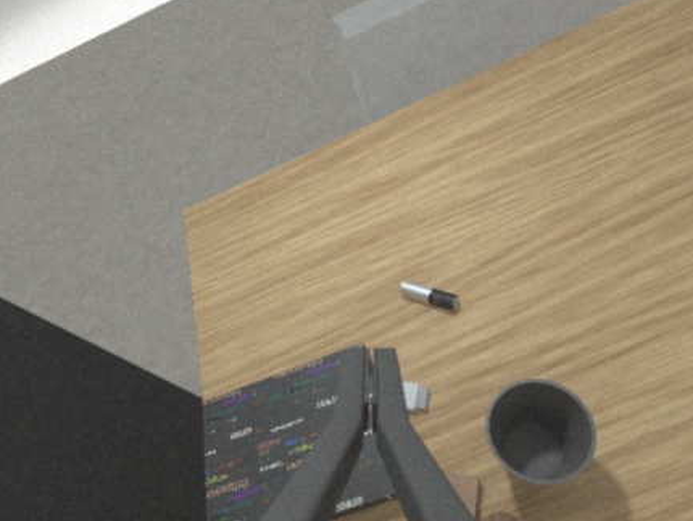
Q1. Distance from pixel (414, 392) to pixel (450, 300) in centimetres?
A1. 10.7

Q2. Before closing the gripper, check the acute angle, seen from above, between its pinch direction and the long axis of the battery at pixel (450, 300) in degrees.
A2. 27

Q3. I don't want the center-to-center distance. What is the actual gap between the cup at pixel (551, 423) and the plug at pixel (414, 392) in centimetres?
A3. 7.4

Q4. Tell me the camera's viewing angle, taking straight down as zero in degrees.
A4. 40

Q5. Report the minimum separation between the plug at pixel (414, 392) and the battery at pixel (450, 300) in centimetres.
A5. 9.0

